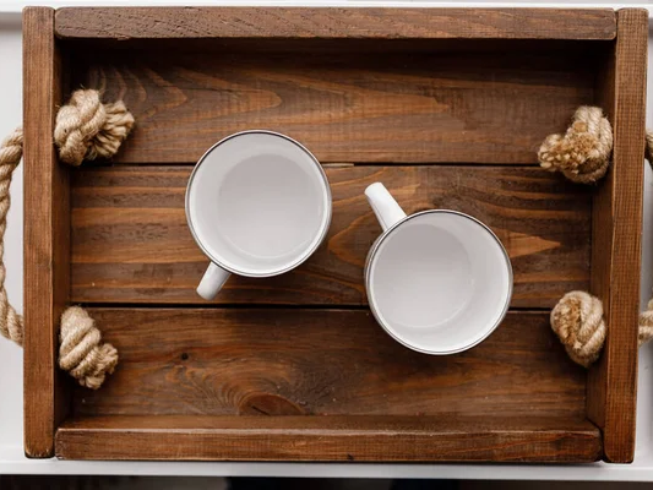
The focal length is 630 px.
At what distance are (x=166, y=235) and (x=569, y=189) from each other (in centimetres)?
39

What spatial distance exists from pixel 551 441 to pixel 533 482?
197mm

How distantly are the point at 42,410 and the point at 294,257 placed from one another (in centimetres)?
26

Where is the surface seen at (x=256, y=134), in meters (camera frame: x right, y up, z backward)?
(-0.06, 0.10, -0.55)

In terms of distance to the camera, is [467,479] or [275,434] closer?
[275,434]

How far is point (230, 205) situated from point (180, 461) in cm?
25

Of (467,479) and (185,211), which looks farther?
(467,479)

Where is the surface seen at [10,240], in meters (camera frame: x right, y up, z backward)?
(-0.33, 0.00, -0.67)

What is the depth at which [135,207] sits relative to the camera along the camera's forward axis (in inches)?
24.0

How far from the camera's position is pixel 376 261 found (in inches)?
21.8

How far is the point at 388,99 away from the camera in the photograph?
23.9 inches

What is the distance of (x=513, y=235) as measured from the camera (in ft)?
1.99

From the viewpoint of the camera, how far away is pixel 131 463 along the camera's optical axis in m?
0.62

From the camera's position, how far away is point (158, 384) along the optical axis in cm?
61

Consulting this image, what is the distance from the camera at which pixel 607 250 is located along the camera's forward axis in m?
0.56

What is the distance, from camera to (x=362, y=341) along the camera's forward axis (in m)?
0.61

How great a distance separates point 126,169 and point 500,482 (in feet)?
1.82

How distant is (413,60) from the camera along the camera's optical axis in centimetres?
61

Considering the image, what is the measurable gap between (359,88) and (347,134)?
0.15 ft

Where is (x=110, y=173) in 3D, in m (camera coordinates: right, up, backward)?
(-0.21, 0.07, -0.61)
